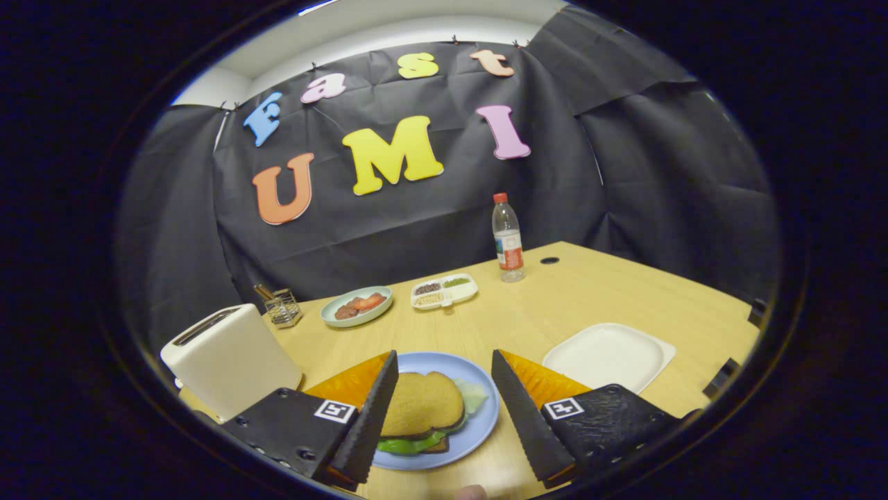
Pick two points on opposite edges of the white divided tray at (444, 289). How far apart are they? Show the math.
True size ≈ 16.2 cm
Opposite edges: (410, 300), (476, 284)
Size in pixels = sqrt((476 - 410)^2 + (300 - 284)^2) = 68 px
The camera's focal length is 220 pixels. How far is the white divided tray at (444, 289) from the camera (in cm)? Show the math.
Depth = focal length * true size / size in pixels = 220 * 16.2 / 68 = 52.4 cm
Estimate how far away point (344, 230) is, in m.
0.766
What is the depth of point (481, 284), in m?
0.541
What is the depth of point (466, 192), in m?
0.818
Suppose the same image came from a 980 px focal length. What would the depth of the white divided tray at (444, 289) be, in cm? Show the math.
Depth = focal length * true size / size in pixels = 980 * 16.2 / 68 = 233.5 cm
